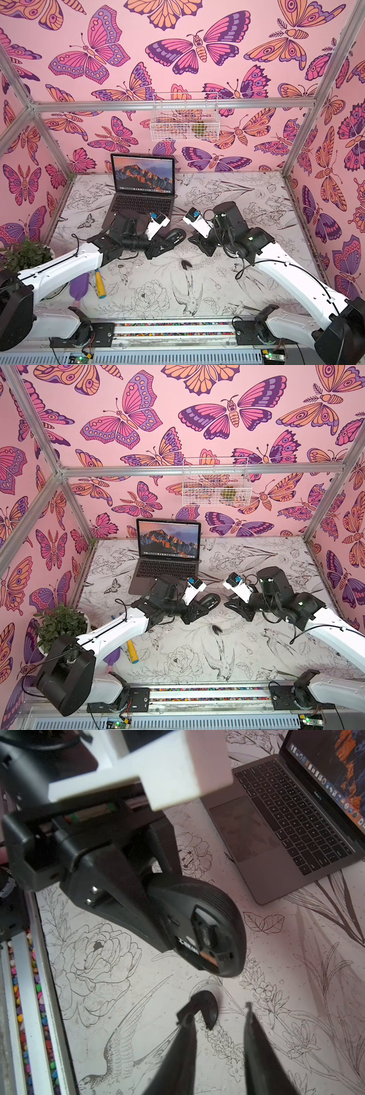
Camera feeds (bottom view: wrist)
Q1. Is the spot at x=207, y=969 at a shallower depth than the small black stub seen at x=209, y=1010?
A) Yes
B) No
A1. A) Yes

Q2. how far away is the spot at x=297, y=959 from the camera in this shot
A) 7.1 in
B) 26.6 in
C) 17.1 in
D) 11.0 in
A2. D) 11.0 in

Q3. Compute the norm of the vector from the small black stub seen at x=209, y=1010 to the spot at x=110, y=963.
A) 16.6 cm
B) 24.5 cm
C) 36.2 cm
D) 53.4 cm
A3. A) 16.6 cm

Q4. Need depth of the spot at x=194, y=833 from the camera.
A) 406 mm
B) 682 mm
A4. A) 406 mm

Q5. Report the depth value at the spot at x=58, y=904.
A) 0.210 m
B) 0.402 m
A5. B) 0.402 m

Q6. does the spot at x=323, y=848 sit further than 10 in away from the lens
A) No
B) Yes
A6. B) Yes

